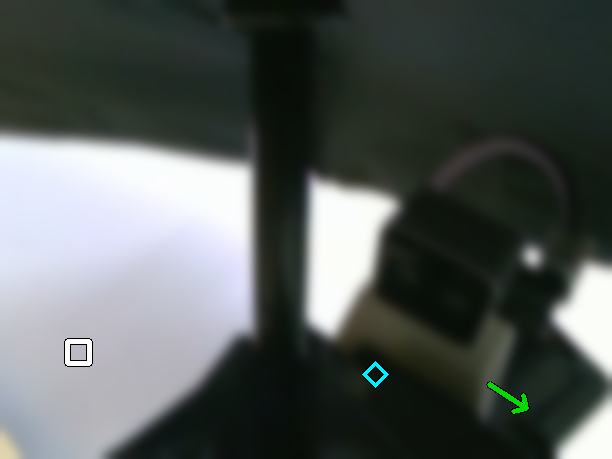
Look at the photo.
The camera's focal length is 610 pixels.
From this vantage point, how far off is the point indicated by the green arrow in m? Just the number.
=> 0.263
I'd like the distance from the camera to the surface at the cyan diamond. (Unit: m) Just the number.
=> 0.217
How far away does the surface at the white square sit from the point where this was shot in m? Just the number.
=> 0.728
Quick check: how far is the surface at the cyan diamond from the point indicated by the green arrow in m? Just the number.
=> 0.090
